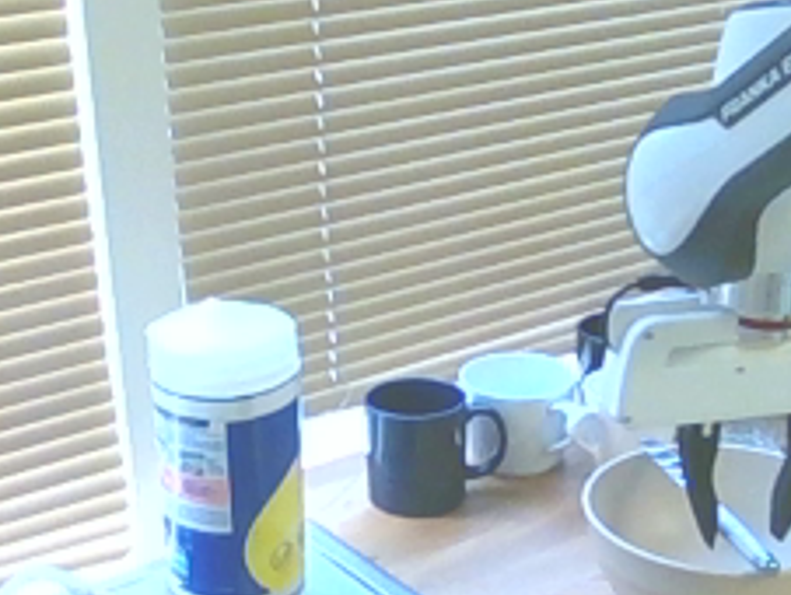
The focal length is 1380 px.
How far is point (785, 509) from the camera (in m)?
0.91
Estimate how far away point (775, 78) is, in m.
0.61
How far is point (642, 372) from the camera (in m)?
0.84
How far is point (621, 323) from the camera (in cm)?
84.3
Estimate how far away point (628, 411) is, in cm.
85.2
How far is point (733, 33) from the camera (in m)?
0.78
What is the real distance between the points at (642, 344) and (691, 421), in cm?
7.0
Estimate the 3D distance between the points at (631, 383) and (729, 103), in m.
0.24
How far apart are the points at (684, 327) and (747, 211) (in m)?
0.18
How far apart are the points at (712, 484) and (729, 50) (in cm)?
27.5
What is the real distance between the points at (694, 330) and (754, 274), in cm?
13.0
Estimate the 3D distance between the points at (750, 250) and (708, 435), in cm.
21.6
